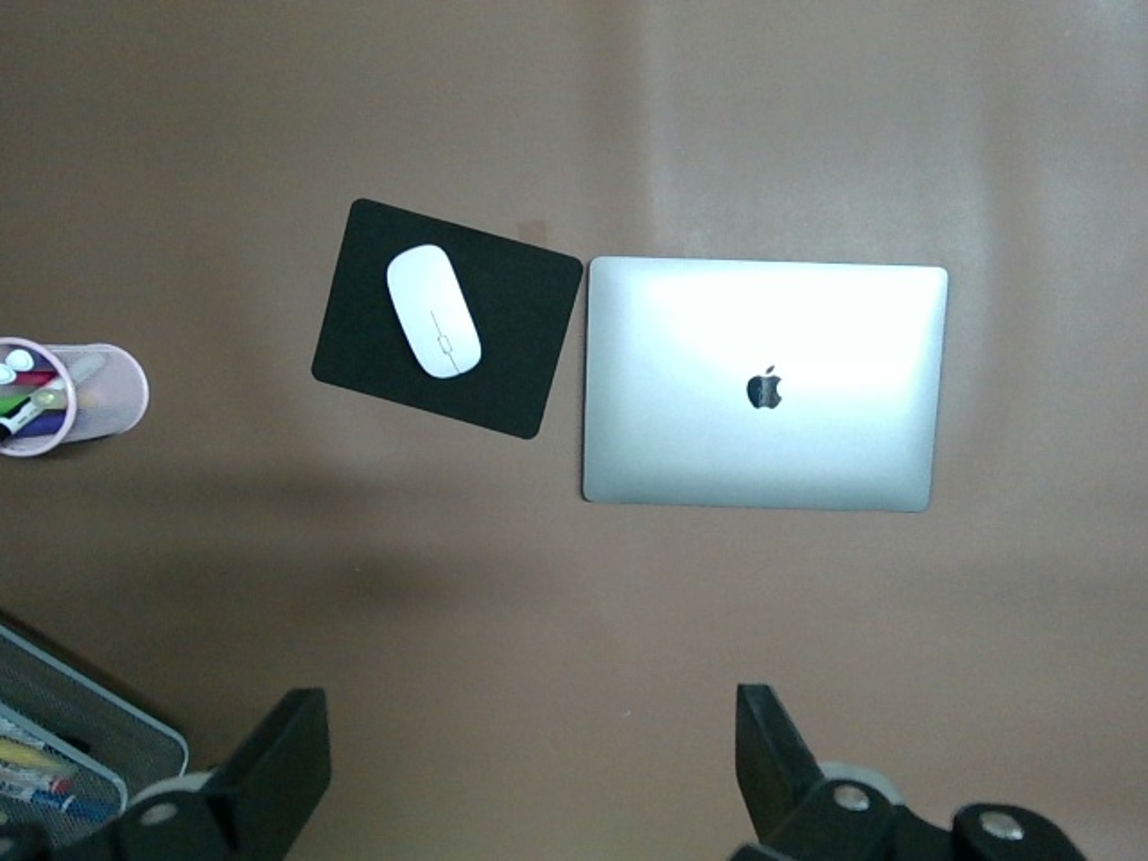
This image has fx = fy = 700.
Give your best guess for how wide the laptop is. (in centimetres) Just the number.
20.9

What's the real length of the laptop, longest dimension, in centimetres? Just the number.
30.3

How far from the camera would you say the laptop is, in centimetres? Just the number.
59.7

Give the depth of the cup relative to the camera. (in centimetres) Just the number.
56.4

